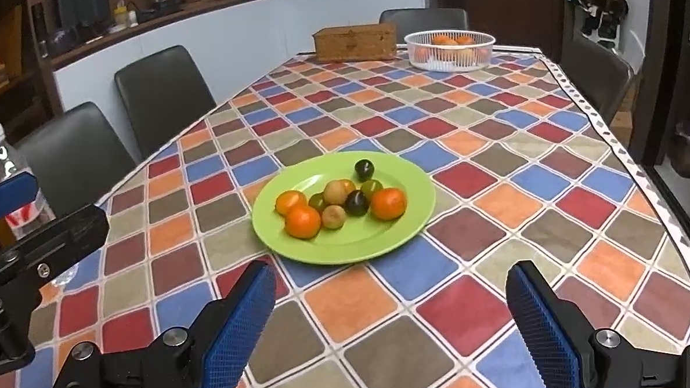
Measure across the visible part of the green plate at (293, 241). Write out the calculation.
Actual size ~ 21.8 cm
Edges: (251, 218), (436, 198)
Size in pixels = sqrt((436 - 251)**2 + (218 - 198)**2) = 186 px
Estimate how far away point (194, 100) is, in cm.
117.5
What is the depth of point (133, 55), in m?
0.976
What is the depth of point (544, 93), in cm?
75.9
